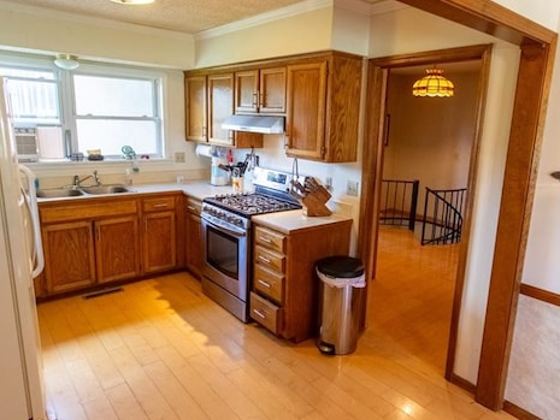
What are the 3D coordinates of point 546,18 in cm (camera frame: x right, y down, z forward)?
(129, -93, 181)

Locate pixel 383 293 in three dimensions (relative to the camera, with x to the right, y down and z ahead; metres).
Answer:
(1.06, 0.84, 3.98)

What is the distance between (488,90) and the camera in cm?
221

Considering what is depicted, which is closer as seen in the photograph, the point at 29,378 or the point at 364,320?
the point at 29,378

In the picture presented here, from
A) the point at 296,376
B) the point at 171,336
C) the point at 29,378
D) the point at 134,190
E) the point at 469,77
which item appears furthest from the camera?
the point at 469,77

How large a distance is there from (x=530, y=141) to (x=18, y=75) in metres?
4.23

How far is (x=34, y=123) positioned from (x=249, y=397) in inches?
128

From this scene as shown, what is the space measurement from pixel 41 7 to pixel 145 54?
0.90 meters

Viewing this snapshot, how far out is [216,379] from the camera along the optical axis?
2651 millimetres

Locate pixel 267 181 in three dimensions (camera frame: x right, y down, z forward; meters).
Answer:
(-0.11, -0.29, 3.93)

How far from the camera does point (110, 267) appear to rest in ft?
13.0

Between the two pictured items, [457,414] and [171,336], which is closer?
[457,414]

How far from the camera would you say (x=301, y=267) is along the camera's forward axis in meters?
2.98

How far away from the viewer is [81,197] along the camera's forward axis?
3677mm

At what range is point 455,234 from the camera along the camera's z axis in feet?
19.6

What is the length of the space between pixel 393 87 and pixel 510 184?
5567 millimetres

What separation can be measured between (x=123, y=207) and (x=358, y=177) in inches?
89.1

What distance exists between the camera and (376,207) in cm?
329

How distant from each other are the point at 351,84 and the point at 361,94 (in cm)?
14

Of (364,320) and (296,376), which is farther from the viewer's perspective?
(364,320)

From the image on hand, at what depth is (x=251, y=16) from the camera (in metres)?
3.34

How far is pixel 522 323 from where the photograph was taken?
7.28 ft

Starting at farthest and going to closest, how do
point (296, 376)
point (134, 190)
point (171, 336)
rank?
1. point (134, 190)
2. point (171, 336)
3. point (296, 376)
